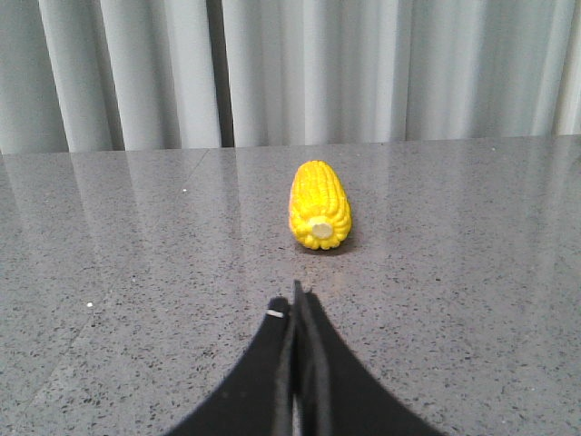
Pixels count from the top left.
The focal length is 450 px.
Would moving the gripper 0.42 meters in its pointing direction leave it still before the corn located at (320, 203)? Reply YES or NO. NO
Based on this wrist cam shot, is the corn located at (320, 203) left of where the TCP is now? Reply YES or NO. NO
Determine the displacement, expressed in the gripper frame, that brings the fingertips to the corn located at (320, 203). 0.021 meters right; 0.050 meters down; 0.235 meters forward
